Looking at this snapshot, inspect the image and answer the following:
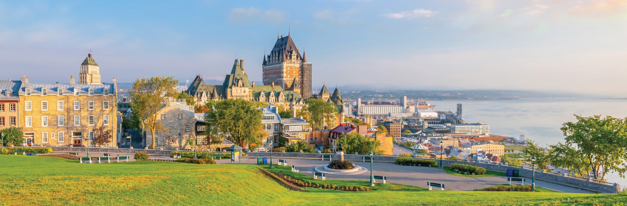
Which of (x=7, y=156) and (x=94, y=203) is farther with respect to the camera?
(x=7, y=156)

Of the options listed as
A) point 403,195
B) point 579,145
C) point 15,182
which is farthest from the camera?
point 579,145

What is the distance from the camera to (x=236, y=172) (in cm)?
2330

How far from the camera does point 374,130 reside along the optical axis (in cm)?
7841

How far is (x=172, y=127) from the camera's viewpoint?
50.1 metres

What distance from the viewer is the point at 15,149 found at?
1473 inches

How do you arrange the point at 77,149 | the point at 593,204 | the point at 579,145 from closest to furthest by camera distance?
the point at 593,204 → the point at 579,145 → the point at 77,149

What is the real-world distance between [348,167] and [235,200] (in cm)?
1607

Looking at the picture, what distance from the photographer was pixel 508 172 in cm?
3116

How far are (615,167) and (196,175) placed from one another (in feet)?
95.8

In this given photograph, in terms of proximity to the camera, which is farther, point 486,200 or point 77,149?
point 77,149

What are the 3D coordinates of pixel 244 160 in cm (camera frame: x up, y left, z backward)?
(-561, 682, -3823)

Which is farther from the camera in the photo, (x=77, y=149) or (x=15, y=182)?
(x=77, y=149)

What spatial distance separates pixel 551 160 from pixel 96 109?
48.6 m

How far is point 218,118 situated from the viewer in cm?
4881

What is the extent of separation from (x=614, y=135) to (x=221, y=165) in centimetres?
2850

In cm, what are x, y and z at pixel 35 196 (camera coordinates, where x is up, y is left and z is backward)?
(-338, 1001, -1390)

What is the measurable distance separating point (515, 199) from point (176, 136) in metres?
42.7

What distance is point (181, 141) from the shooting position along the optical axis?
166ft

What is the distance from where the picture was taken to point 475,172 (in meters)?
31.4

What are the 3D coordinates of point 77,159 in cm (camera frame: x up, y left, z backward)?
(-484, 2039, -3333)

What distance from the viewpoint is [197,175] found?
806 inches

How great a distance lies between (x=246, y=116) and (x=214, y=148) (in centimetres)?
707
